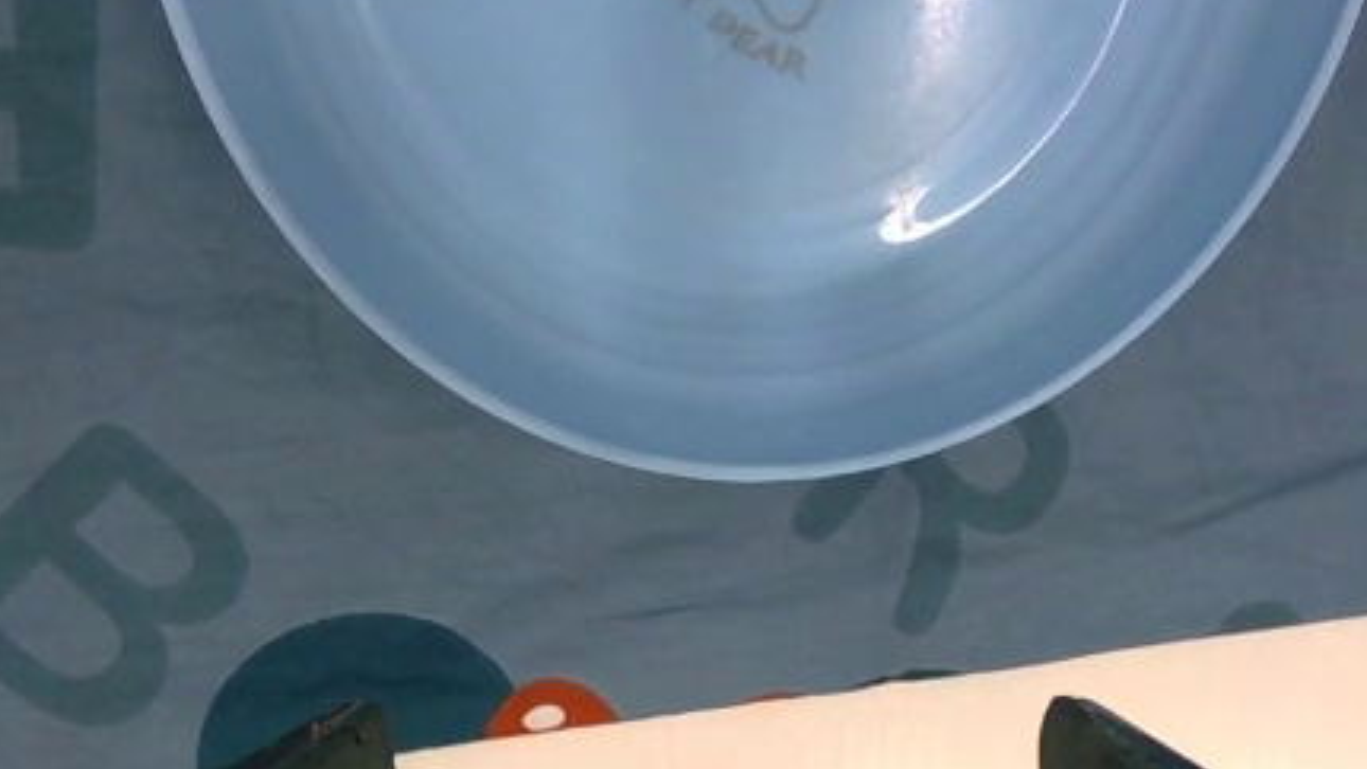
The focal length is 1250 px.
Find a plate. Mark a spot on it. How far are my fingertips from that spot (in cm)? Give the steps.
Where the fingertips would meet: at (710, 731), depth ≈ 14.9 cm
Plate: at (751, 93), depth ≈ 22.3 cm
Ahead = object depth - fingertip depth = 22.3 - 14.9 = 7.4 cm
Right of the fingertips ≈ 0.8 cm
Down from the fingertips ≈ -10.5 cm
Straight-line distance = √(ahead² + right² + down²) = √(7.4² + 0.8² + (-10.5)²) = 12.9 cm
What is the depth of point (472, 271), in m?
0.221
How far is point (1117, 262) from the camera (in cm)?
23.4
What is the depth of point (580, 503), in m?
0.254
